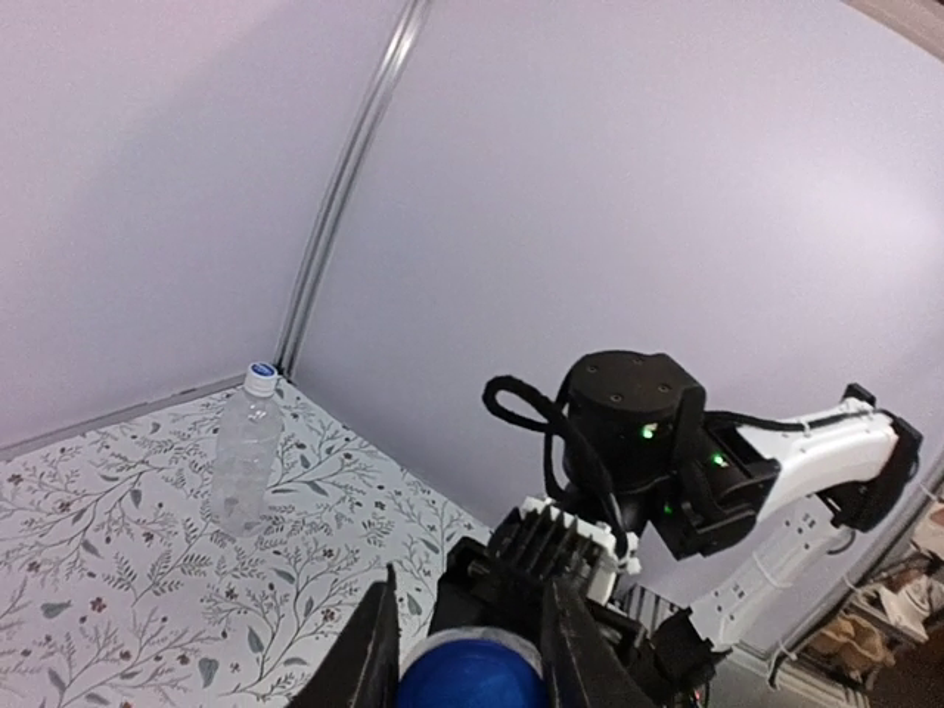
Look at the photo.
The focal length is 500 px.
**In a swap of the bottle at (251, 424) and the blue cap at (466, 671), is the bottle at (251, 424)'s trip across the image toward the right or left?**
Right.

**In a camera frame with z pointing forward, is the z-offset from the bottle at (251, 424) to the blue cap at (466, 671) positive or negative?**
Negative.

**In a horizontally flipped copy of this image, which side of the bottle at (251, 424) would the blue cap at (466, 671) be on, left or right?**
Left.

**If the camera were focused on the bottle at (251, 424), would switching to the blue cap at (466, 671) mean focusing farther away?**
No.

